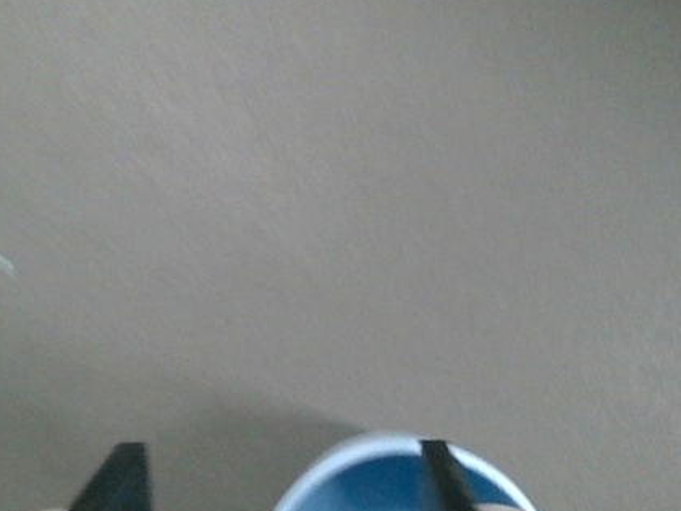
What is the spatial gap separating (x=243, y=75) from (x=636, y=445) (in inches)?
9.38

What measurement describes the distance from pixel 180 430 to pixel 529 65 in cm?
22.9

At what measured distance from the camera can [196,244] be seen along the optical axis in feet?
0.916

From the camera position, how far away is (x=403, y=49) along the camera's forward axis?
296 millimetres

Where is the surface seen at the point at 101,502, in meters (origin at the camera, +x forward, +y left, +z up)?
(0.125, 0.049, -0.050)

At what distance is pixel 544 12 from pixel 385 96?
0.087 m

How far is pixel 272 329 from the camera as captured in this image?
27.3 centimetres

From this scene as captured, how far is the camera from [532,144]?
0.288 meters

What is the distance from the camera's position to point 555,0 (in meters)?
0.301

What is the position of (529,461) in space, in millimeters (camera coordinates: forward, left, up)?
(263, -79, -86)

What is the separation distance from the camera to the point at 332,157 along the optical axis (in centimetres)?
28.7

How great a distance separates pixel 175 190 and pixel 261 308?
6.7 cm

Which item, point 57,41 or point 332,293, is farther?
point 57,41

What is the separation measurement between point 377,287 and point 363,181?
0.158 ft

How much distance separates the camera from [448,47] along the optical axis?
296mm

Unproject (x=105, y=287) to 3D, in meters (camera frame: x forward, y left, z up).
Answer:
(0.276, 0.104, -0.014)

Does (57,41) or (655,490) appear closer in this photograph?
(655,490)

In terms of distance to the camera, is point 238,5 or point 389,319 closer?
point 389,319

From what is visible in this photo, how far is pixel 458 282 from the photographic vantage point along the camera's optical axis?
27.7 cm

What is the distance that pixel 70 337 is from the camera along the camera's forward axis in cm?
27.2

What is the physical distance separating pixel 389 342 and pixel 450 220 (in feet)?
0.199
